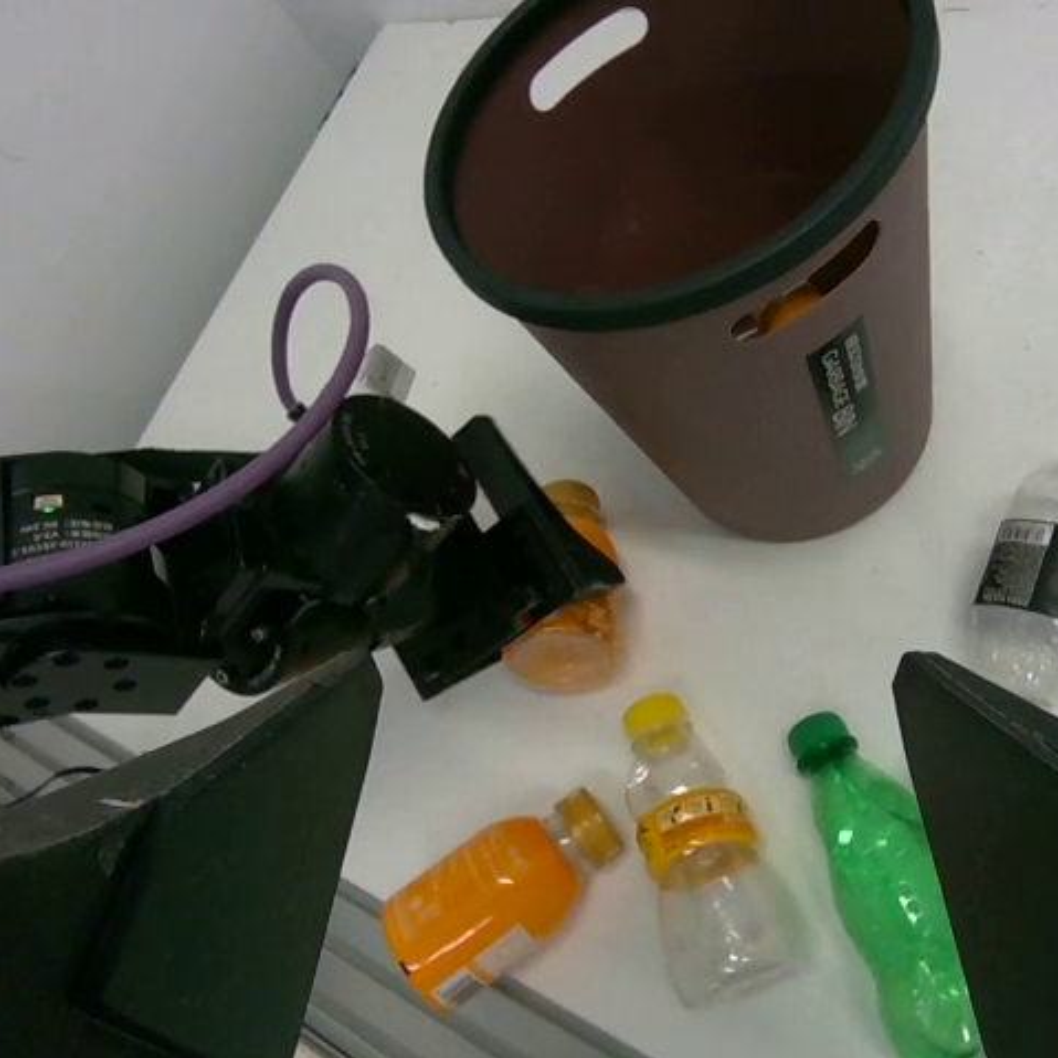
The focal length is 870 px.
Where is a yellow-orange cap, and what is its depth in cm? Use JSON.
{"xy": [661, 707], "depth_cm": 44.5}
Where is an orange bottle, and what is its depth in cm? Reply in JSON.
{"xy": [568, 652], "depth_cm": 45.0}
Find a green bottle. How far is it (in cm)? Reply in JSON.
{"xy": [891, 906], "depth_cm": 35.7}
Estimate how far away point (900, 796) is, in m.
0.391
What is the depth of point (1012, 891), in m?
0.102
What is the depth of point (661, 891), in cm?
40.6
